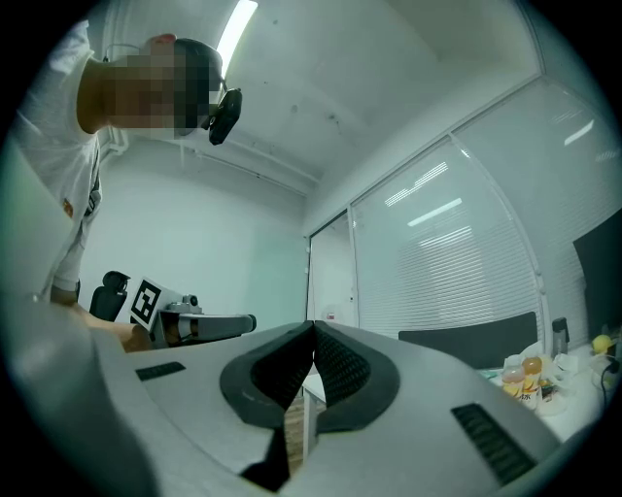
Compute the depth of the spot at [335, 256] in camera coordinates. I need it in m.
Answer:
2.531 metres
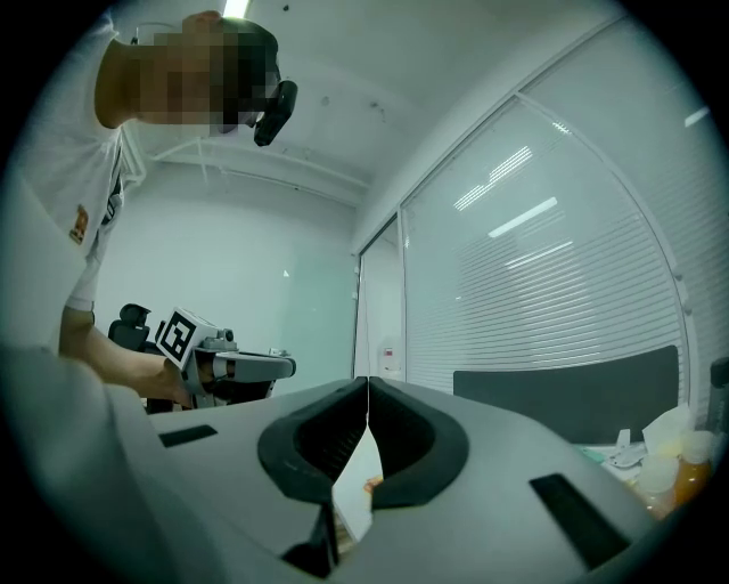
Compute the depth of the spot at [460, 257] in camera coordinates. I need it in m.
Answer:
0.844 metres
